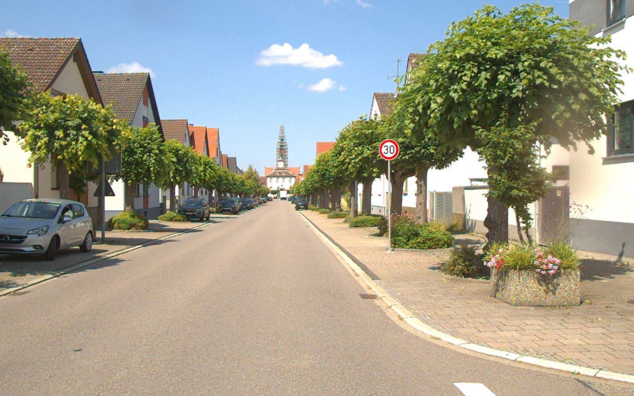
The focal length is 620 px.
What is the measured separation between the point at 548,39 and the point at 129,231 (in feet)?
75.2

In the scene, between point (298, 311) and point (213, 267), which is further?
point (213, 267)

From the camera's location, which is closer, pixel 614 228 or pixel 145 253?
pixel 614 228

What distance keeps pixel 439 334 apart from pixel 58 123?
15917 millimetres

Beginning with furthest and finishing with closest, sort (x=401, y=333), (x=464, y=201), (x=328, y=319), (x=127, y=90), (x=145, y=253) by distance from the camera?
(x=127, y=90) > (x=464, y=201) > (x=145, y=253) > (x=328, y=319) > (x=401, y=333)

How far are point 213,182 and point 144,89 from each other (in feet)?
31.5

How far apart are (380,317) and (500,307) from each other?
1.81 meters

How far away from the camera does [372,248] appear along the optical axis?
68.0ft

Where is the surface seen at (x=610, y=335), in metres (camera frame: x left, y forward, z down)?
(-3.42, 7.27, 1.52)

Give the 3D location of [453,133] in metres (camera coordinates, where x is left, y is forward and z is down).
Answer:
(-2.47, 11.25, -1.12)

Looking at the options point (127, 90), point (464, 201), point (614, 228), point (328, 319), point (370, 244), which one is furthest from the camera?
point (127, 90)

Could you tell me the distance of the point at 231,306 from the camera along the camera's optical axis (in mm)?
9195

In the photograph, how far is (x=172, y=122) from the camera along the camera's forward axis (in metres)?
65.9

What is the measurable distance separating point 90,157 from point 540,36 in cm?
1471

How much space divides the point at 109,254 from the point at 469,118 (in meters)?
13.1

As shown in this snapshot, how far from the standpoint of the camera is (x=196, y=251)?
19977mm

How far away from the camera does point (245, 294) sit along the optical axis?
10505 mm

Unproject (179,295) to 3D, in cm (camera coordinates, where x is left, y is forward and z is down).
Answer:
(232, 1042, 157)

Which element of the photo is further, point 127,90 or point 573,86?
point 127,90

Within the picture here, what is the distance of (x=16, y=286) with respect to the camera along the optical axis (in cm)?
1220

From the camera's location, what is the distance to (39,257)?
15038 millimetres

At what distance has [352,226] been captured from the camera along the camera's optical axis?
32357mm

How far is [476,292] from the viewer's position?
34.8ft
